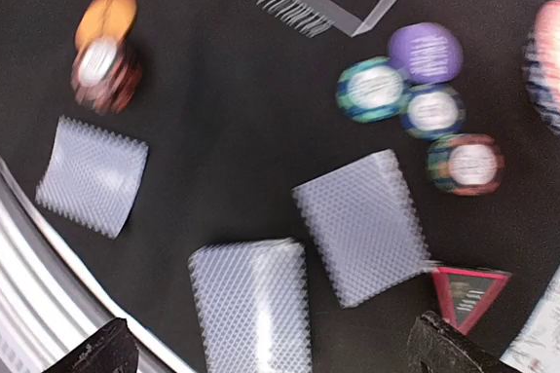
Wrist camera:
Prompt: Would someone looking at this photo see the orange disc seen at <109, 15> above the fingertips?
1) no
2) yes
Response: 2

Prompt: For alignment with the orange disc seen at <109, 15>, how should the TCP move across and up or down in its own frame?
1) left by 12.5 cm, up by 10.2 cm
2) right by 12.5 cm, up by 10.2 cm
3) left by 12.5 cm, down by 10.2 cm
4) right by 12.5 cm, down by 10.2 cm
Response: 1

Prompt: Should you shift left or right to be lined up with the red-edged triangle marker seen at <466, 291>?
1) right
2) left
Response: 1

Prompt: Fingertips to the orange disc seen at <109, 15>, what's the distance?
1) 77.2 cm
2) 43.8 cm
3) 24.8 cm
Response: 3

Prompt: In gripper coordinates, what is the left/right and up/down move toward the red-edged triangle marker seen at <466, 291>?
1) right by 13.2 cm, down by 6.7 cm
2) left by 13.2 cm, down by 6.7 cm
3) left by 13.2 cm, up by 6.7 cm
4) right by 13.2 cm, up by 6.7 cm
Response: 1

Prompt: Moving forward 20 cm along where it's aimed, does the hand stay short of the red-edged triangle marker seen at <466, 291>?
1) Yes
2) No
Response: 2

